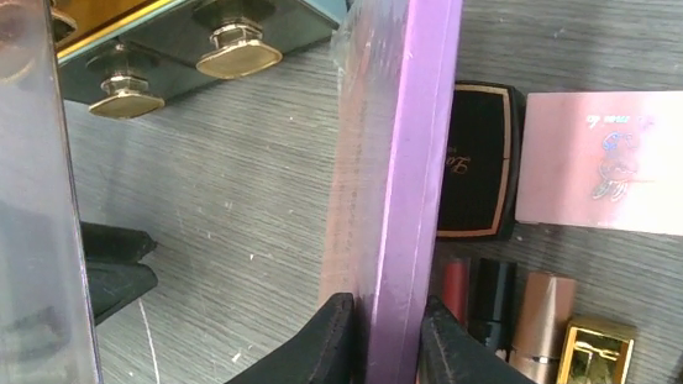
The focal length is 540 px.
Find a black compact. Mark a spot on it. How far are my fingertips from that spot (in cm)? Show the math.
Where the fingertips would meet: at (382, 306), depth ≈ 14.9 cm
Black compact: at (482, 167), depth ≈ 21.1 cm
Ahead = object depth − fingertip depth = 21.1 − 14.9 = 6.2 cm
Right of the fingertips ≈ 3.8 cm
Down from the fingertips ≈ -4.7 cm
Distance = √(ahead² + right² + down²) = √(6.2² + 3.8² + (-4.7)²) = 8.7 cm
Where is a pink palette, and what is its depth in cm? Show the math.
Pixel: (628, 151)
Edges: (620, 229), (632, 92)
Size in pixels = √((632 − 620)² + (229 − 92)²) = 138 px
True size ≈ 5.1 cm
Distance = focal length × true size ÷ size in pixels = 540 × 5.1 ÷ 138 = 20.0 cm
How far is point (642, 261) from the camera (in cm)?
20.3
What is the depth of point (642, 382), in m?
0.20
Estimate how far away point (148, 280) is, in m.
0.28
